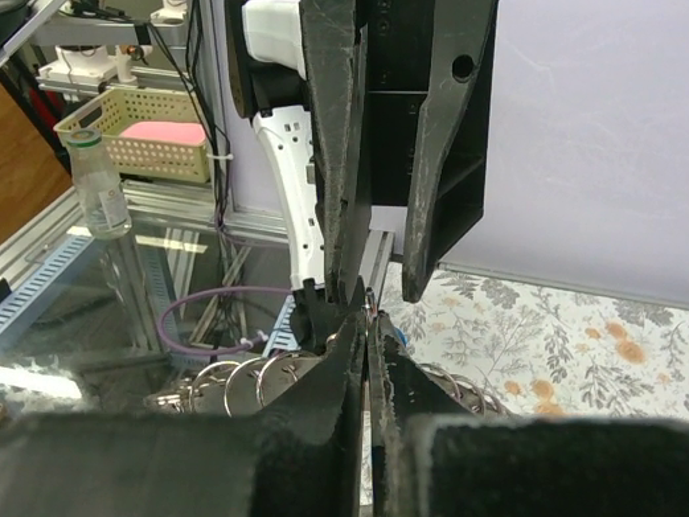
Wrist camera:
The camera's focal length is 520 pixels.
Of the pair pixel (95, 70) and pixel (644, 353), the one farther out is pixel (95, 70).
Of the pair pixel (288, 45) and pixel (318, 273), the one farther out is pixel (318, 273).
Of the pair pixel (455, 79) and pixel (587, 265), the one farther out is pixel (587, 265).
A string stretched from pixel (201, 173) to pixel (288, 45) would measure 0.572 metres.
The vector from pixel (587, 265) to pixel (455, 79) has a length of 0.765 metres.
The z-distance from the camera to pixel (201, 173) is 0.964 metres.
